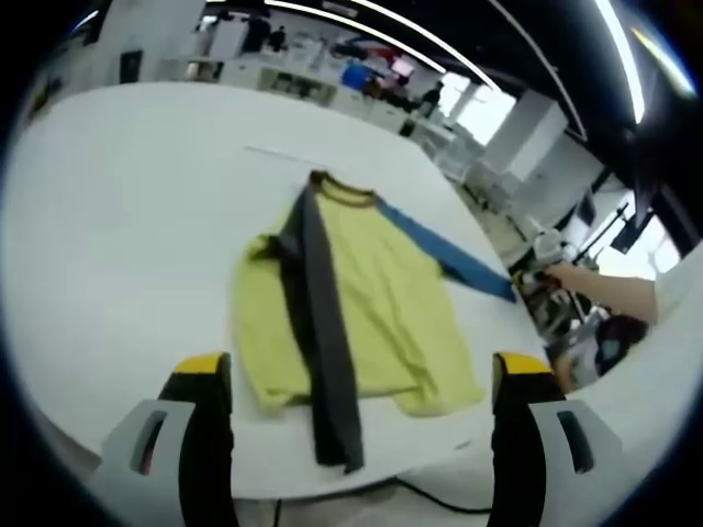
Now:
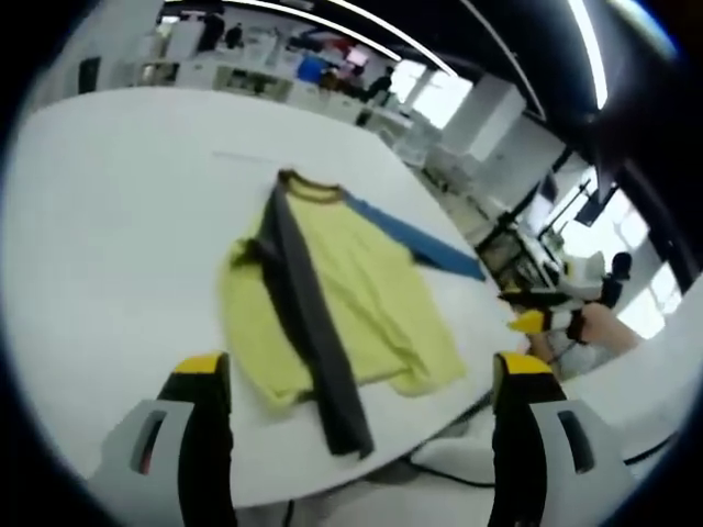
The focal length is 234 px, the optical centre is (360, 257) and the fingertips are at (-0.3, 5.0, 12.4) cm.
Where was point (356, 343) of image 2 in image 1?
[365, 352]
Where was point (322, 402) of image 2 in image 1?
[317, 408]
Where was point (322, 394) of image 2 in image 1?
[318, 400]
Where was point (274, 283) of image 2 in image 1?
[290, 282]
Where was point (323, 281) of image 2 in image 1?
[342, 285]
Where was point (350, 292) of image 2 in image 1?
[369, 300]
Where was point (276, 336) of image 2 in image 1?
[283, 336]
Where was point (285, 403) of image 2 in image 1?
[276, 403]
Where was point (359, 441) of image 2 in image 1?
[349, 454]
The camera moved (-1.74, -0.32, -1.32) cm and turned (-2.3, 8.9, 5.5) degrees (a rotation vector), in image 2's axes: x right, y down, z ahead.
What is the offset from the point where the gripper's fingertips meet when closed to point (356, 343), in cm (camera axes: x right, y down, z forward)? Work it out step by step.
Same point in image 1: (365, 352)
Lens distortion: too large to triangulate
Depth by eye ≈ 27.2 cm
Right of the camera ≈ -0.6 cm
Down from the camera ≈ 10.4 cm
Offset = (right, down, depth) - fingertips = (-0.6, 10.4, 27.2) - (-0.3, 5.0, 12.4) = (-0.3, 5.4, 14.8) cm
Between the fingers? no
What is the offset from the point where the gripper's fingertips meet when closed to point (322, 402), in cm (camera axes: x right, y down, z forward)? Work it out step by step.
Same point in image 1: (317, 408)
Lens distortion: too large to triangulate
Depth by eye ≈ 19.5 cm
Right of the camera ≈ -3.8 cm
Down from the camera ≈ 14.2 cm
Offset = (right, down, depth) - fingertips = (-3.8, 14.2, 19.5) - (-0.3, 5.0, 12.4) = (-3.5, 9.2, 7.1) cm
Between the fingers? no
